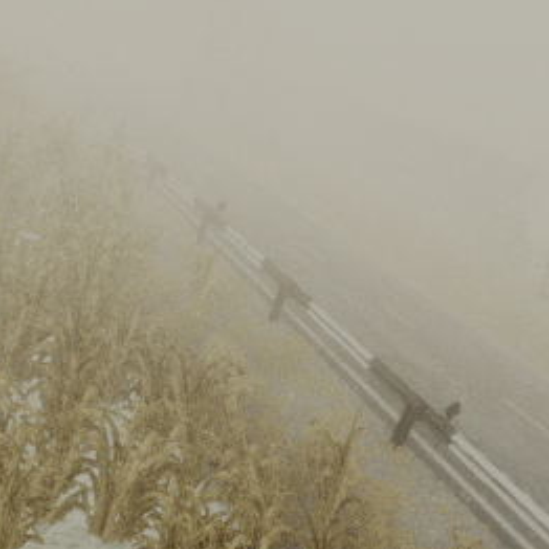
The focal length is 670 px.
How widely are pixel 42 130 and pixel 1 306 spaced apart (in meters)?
11.6

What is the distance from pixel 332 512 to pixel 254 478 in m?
0.94

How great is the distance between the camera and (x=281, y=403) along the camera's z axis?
1024cm

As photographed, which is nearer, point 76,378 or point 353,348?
point 76,378

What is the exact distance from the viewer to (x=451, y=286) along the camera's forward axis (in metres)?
24.9

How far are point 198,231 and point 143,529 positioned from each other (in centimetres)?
1363

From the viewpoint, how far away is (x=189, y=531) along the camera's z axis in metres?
5.61

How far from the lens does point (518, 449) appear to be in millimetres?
11418

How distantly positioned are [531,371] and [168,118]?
34.4m

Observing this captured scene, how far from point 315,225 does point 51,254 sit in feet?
56.3

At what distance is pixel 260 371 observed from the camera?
11700 millimetres

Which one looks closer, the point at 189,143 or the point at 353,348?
the point at 353,348

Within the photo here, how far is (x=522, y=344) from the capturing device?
19.5 meters

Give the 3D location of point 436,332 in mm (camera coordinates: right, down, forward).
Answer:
(4274, 1560, 17376)

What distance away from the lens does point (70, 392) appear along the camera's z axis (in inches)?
286

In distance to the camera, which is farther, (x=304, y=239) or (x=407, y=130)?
(x=407, y=130)

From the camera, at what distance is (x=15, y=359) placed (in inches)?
365

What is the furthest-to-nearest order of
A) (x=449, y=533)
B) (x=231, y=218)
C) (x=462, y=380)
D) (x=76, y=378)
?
(x=231, y=218) → (x=462, y=380) → (x=449, y=533) → (x=76, y=378)

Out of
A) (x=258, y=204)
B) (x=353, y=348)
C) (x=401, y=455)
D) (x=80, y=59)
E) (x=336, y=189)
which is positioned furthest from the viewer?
(x=80, y=59)

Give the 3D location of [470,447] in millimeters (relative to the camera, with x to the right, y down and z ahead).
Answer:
(2842, 2495, 9248)
